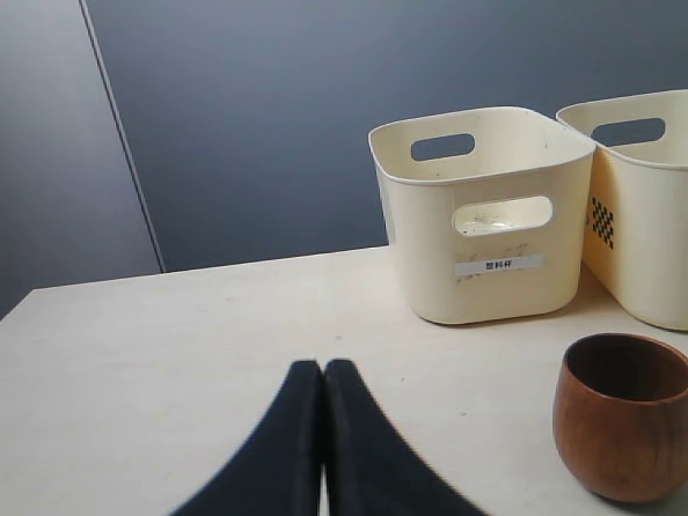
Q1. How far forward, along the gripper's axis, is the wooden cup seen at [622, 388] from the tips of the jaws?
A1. 217 mm.

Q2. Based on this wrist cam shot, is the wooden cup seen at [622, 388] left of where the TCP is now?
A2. No.

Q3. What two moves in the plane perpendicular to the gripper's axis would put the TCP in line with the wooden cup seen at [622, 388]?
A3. Right 197 mm and down 141 mm.

